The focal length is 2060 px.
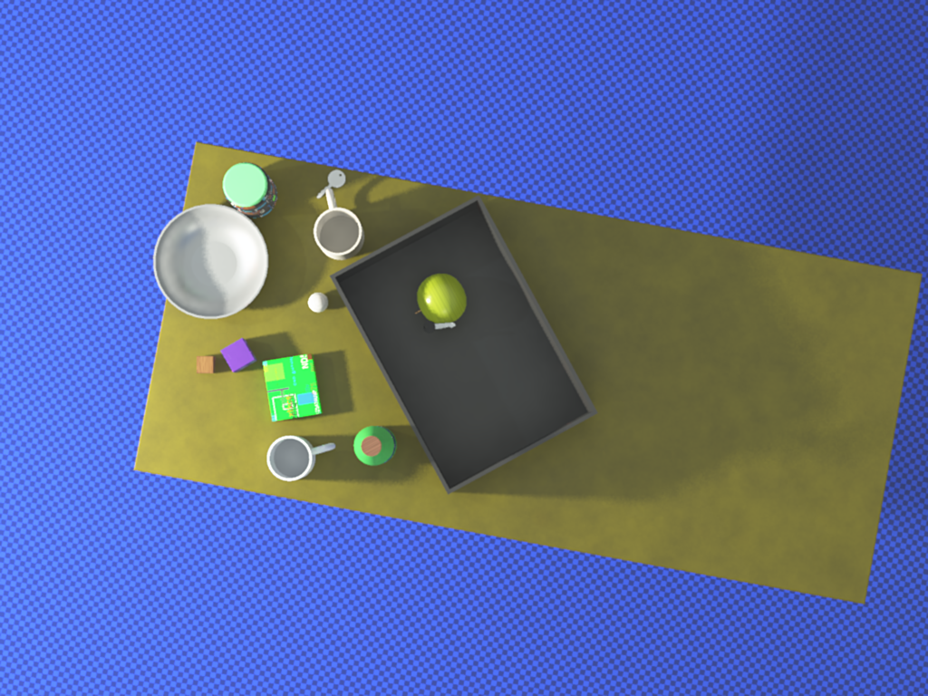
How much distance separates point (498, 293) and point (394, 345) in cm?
18.5

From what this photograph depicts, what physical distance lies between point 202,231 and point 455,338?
43.5cm

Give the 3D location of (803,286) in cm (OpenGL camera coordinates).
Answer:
(53.9, 9.7, -327.2)

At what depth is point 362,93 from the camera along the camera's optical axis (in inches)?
160.91

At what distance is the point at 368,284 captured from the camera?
3.269 meters

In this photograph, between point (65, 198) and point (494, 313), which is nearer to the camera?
point (494, 313)

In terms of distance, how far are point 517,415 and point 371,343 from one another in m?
0.272

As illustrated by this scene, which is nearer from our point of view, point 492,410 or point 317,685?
point 492,410

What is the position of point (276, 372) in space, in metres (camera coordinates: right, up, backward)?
(-0.294, -0.038, -3.240)

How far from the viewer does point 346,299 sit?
10.339ft

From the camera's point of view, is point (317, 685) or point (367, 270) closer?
point (367, 270)

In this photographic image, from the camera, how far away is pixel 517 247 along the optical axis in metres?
3.275

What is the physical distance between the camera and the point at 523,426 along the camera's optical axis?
326.0 centimetres

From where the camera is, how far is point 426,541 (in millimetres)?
4052

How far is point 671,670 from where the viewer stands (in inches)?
159.13

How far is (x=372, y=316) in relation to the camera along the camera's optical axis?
3267 mm

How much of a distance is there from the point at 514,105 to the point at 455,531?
850mm
